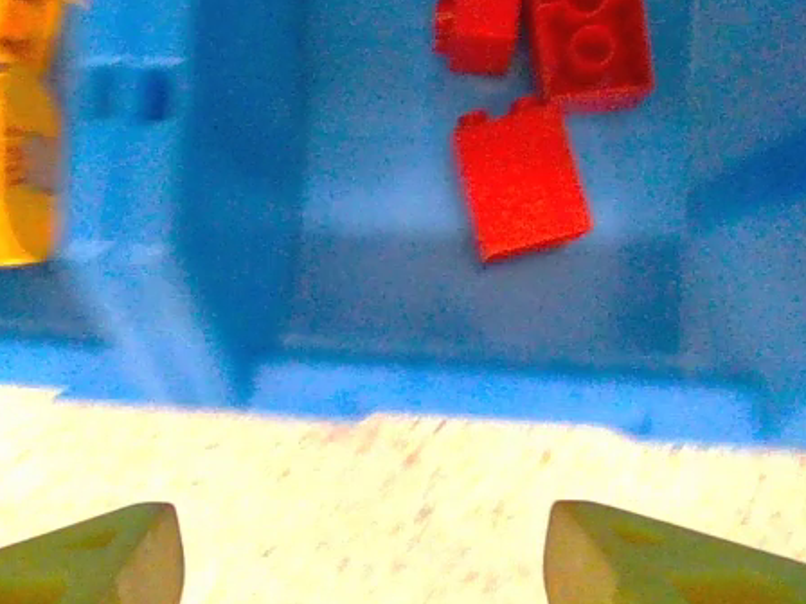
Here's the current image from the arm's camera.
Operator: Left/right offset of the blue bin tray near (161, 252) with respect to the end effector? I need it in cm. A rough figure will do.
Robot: 4 cm left
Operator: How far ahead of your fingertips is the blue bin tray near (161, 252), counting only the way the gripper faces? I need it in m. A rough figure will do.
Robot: about 0.05 m
